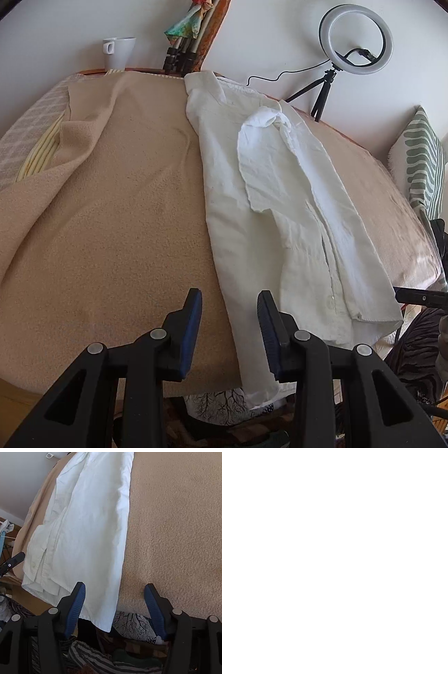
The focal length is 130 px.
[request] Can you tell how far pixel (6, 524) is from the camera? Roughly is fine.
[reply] 568 mm.
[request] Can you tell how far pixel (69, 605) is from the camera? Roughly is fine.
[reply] 85 mm.
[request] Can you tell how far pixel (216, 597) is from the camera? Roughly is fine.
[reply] 83 mm.
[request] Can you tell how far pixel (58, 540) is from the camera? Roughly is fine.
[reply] 206 mm.
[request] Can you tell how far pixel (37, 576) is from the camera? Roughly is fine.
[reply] 212 mm.
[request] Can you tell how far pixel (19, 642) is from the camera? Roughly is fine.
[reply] 49 mm.
